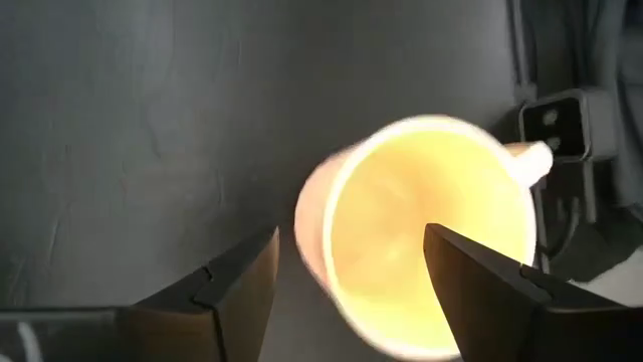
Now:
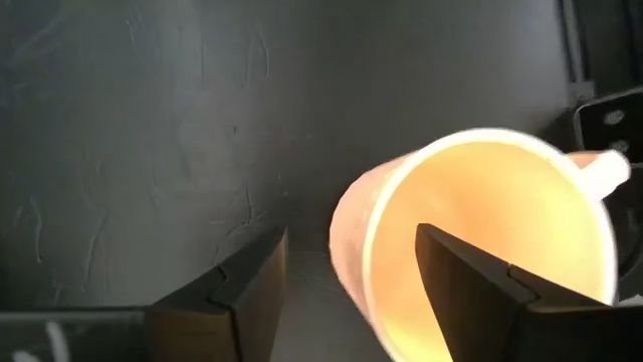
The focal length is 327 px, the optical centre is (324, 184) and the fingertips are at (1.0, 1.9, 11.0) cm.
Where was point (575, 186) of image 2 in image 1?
[509, 172]
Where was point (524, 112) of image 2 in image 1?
[476, 109]
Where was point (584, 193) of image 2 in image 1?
[516, 179]
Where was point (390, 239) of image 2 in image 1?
[350, 218]
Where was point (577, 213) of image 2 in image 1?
[510, 197]
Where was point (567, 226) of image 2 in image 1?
[500, 207]
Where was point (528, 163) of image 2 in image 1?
[472, 151]
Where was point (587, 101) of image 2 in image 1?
[529, 102]
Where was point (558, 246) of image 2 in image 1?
[493, 225]
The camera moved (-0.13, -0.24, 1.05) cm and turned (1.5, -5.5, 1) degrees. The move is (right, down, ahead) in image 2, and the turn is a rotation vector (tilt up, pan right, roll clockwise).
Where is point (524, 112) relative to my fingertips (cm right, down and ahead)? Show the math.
Same point in image 1: (476, 109)
Lens distortion: small, but the parallax is too slight for a reliable depth
Depth by eye ≈ 21.0 cm
Right of the camera ≈ 13.1 cm
Down from the camera ≈ -4.7 cm
Offset = (right, down, depth) - fingertips = (13.1, -4.7, 21.0) - (1.0, 1.9, 11.0) = (12.1, -6.6, 10.0) cm
Between the fingers? no
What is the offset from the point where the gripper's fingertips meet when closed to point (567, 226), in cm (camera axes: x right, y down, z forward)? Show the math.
Same point in image 1: (500, 207)
Lens distortion: small
Without the rotation = (500, 207) rotated by (-1.5, 5.5, -1) degrees = (544, 214)
Shift in x = 544 - 567 = -23 px
Pixels from centre = 544 - 324 = 220 px
Depth = (focal length × move right - pixels from centre × move ahead) / shift = (327 × (-0.13) - 220 × 1.05) / (-23) = (-42.51 - 231) / (-23) = -273.51 / (-23) = 11.9 cm
Right of the camera ≈ 9.0 cm
Down from the camera ≈ 1.6 cm
Offset = (right, down, depth) - fingertips = (9.0, 1.6, 11.9) - (1.0, 1.9, 11.0) = (8.0, -0.3, 0.9) cm
Between the fingers? no
